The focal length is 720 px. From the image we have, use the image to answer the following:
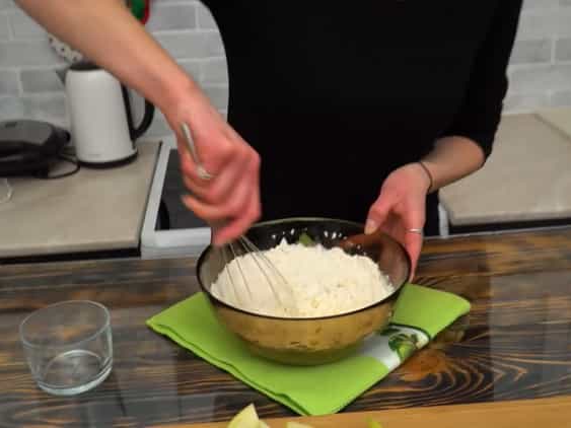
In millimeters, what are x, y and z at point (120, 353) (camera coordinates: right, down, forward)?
(-211, 178, 921)

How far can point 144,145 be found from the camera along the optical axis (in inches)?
80.2

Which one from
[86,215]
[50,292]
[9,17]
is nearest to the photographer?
[50,292]

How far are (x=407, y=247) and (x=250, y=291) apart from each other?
25 centimetres

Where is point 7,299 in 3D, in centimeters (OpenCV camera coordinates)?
(-41, 13, 106)

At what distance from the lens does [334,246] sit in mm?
1038

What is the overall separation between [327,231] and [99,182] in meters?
0.93

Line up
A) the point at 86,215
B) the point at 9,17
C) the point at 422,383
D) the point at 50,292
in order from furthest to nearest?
the point at 9,17 → the point at 86,215 → the point at 50,292 → the point at 422,383

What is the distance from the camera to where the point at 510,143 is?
6.47 feet

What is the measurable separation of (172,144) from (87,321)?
3.94 feet

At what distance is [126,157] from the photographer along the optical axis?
6.21 feet

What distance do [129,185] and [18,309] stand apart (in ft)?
2.57

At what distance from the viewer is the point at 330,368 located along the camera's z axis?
0.87m

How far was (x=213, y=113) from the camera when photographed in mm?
734

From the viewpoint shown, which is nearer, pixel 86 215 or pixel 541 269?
pixel 541 269

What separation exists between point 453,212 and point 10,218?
995 mm

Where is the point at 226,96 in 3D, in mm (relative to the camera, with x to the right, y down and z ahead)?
(-167, -333, 2056)

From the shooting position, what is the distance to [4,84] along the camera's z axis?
200 cm

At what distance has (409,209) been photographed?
1.04 m

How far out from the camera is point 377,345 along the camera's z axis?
902 mm

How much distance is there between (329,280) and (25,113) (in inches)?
56.0

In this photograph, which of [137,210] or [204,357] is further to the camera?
[137,210]

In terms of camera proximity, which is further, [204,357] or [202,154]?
[204,357]
